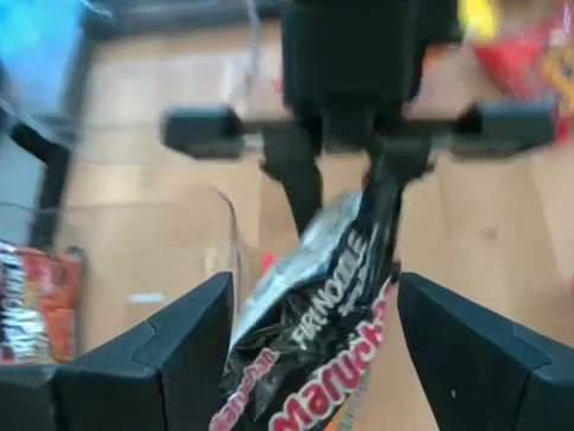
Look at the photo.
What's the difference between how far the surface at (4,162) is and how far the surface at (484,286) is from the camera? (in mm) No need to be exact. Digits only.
1182
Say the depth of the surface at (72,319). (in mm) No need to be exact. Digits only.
378
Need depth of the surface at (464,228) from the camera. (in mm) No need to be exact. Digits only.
379
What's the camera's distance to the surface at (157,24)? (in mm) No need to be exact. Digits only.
526
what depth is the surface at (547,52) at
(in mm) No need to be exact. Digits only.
391
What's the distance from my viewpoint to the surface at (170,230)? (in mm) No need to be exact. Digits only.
418
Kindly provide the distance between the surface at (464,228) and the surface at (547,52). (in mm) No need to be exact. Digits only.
197
